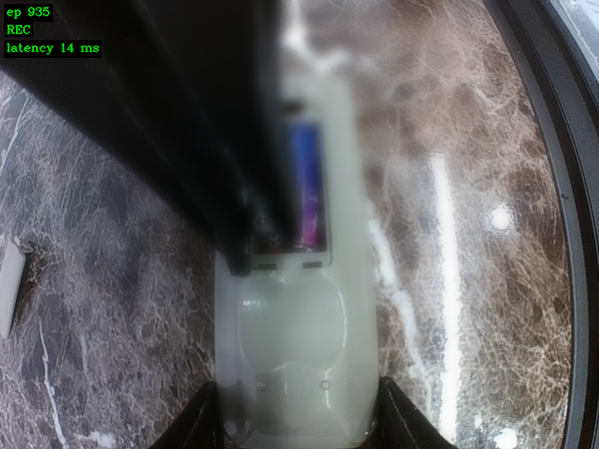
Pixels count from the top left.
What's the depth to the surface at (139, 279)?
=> approximately 0.122 m
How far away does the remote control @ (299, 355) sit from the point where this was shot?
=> approximately 0.083 m
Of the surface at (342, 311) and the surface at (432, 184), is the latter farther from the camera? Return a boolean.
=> true
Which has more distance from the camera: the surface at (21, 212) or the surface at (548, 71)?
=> the surface at (21, 212)
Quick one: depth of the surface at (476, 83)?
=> approximately 0.120 m
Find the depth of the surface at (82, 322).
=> approximately 0.122 m
